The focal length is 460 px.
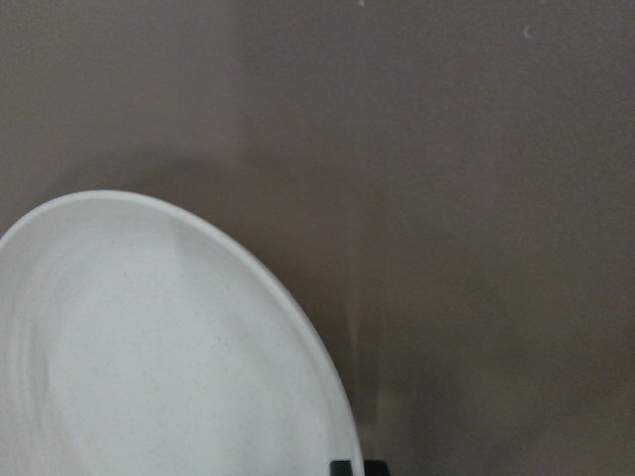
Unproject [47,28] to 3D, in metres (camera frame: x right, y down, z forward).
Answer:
(-0.113, -0.086, 0.189)

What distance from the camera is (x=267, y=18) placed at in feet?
0.527

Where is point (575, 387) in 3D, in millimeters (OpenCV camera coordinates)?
(84, 49, 149)

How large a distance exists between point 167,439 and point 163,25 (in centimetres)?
17.2

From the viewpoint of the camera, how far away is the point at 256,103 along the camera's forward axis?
0.549ft

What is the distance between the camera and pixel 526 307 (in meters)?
0.150

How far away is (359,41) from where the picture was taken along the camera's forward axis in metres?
0.152

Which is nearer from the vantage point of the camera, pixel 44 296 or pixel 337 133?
pixel 337 133

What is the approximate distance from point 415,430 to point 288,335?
0.059m

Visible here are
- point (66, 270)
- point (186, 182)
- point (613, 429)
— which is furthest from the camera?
point (66, 270)

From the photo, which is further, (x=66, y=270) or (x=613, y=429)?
(x=66, y=270)

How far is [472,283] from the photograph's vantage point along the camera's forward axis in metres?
0.155

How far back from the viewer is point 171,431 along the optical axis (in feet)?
0.660

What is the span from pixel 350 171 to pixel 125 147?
0.312 feet

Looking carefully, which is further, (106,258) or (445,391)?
(106,258)

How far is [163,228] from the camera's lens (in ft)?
0.589

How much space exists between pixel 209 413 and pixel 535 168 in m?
0.156

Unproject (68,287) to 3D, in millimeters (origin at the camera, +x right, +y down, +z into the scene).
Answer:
(-113, 23, 207)

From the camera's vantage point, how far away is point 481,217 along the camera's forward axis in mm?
150

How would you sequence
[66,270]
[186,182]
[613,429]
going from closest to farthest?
[613,429]
[186,182]
[66,270]

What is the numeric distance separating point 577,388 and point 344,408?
0.076 m

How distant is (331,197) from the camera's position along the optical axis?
0.165 metres

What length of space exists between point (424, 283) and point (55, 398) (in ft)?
0.619
